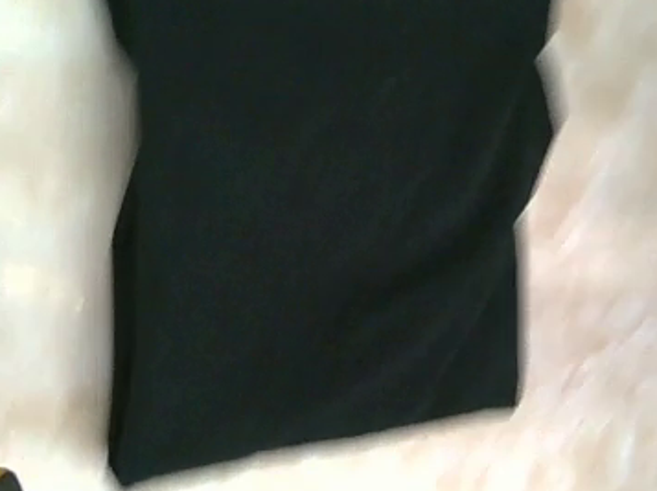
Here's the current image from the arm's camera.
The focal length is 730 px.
pixel [554, 24] vs pixel [302, 166] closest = pixel [302, 166]
how much farther the t-shirt seen at [322, 129] is than pixel [4, 138] = 0.06 meters
which farther pixel [521, 370] or pixel [238, 10] = pixel [521, 370]
camera range to pixel [254, 173] = 0.28 meters
pixel [319, 368] depth value = 0.30 meters
est. distance pixel [319, 368] to the t-shirt seen at [322, 129] = 0.10 meters
